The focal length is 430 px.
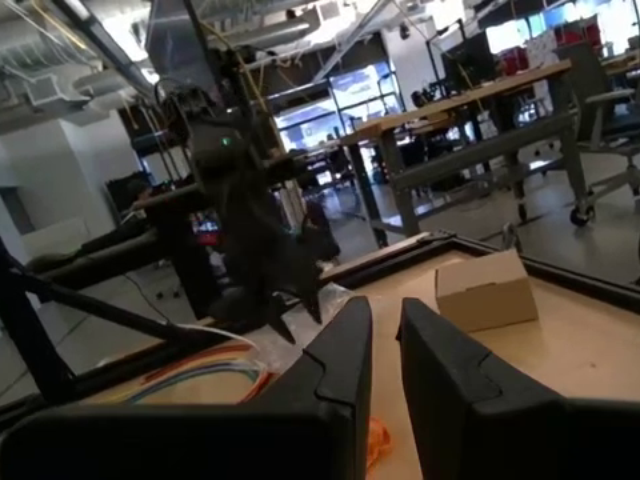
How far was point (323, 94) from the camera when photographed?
5368mm

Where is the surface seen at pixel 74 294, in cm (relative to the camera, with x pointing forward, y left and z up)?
(70.1, 39.1, -8.6)

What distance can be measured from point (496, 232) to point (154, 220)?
8.850 feet

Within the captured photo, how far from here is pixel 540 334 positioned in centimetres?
44.3

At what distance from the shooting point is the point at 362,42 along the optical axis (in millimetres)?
5468

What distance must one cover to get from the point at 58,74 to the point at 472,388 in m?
6.05

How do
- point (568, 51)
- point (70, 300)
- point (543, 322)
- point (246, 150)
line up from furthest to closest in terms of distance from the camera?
point (568, 51)
point (70, 300)
point (246, 150)
point (543, 322)

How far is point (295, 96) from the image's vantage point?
5.34 metres

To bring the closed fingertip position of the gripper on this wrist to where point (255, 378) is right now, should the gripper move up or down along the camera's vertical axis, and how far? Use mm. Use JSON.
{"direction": "down", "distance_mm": 160}

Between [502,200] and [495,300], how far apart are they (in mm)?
3730

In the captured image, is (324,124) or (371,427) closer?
(371,427)

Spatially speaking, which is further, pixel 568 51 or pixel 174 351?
pixel 568 51

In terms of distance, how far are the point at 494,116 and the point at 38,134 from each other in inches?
202.18

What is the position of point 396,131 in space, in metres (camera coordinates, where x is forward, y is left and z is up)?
(2.523, -0.450, 0.636)

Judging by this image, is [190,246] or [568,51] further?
[568,51]

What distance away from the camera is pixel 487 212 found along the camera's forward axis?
370.2cm

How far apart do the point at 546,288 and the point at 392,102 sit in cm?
530.6

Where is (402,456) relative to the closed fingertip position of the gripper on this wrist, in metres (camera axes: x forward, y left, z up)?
(0.236, -0.051, -0.156)

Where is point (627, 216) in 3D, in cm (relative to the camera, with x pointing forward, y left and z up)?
(268.7, -197.7, 15.0)

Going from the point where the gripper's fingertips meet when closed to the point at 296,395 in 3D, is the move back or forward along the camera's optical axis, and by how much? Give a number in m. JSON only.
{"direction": "back", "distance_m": 0.048}

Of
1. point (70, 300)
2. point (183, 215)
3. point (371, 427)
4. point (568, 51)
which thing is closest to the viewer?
point (371, 427)

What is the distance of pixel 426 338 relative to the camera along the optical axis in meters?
0.08

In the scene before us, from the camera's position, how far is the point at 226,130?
1.846 ft

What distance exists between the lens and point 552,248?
260.9cm

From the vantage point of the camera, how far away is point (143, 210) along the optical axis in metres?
1.12

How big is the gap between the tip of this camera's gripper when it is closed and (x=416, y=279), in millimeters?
633

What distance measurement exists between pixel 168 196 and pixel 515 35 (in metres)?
5.07
